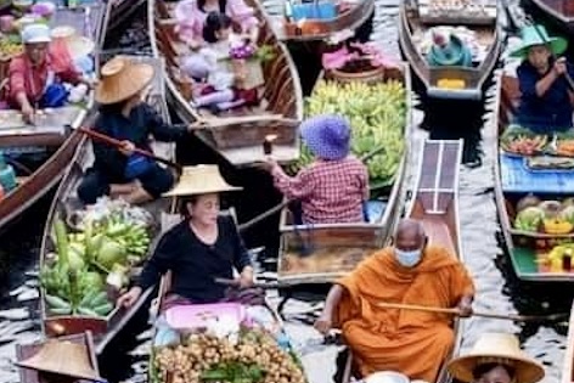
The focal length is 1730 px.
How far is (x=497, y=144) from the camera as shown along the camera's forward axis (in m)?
13.7

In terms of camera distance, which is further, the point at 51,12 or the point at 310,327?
the point at 51,12

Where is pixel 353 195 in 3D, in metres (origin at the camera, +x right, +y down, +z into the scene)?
(0.48, 0.03, 12.51)

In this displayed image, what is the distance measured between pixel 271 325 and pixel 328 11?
661cm

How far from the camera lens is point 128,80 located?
13.3 meters

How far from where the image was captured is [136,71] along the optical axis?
13350 millimetres

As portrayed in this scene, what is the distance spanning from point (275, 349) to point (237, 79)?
517 cm

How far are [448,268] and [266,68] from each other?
514 centimetres

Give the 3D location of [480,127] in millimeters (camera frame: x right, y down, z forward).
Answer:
(1795, -597, 15957)

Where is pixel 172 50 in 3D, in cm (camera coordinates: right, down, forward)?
(-105, -129, 1592)

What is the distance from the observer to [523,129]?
1382 cm

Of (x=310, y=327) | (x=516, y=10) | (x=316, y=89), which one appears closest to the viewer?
(x=310, y=327)

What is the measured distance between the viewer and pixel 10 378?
39.7ft

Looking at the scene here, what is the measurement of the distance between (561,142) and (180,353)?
4.41 meters

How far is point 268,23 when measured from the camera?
633 inches

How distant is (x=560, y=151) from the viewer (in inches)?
531

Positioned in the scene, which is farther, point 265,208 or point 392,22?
point 392,22

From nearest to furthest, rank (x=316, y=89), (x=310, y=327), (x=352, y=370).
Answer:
(x=352, y=370)
(x=310, y=327)
(x=316, y=89)

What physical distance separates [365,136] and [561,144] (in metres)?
1.56

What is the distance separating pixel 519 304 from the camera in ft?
41.8

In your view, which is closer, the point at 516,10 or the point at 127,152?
the point at 127,152

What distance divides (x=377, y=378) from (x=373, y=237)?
2305 millimetres

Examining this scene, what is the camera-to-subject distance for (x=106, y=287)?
1193 cm
